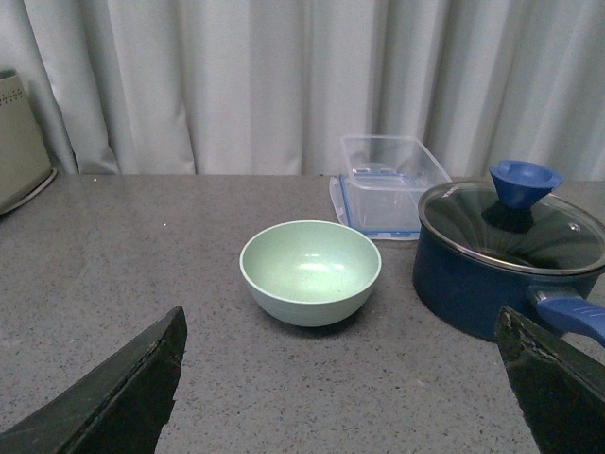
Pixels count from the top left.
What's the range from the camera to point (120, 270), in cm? 44.8 cm
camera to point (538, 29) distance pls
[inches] 23.5 in
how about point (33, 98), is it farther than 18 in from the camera Yes
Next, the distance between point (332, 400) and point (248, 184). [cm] 44.3 cm
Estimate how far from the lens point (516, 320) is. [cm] 9.2 cm
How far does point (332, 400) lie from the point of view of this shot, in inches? 11.8 in
